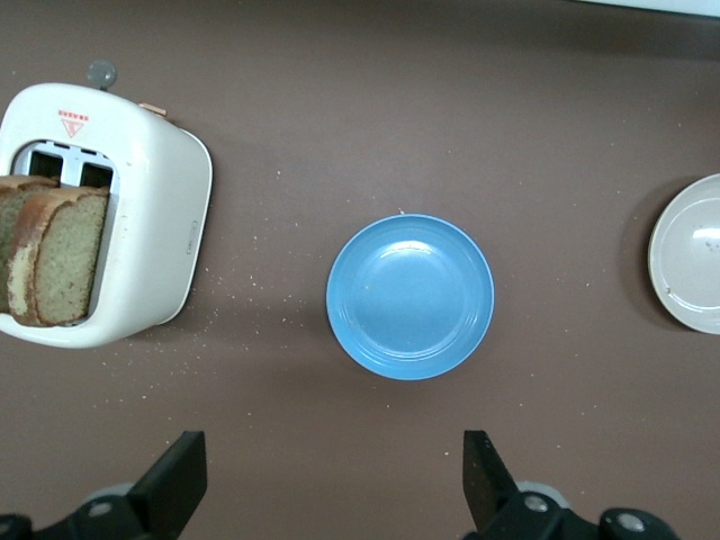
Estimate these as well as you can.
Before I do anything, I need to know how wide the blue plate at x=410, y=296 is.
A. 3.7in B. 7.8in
B
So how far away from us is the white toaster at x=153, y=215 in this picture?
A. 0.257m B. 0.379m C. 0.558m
B
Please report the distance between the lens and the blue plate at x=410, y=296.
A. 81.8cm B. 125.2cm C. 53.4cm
C
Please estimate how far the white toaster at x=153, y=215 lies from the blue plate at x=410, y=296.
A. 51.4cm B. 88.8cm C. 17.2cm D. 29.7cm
D
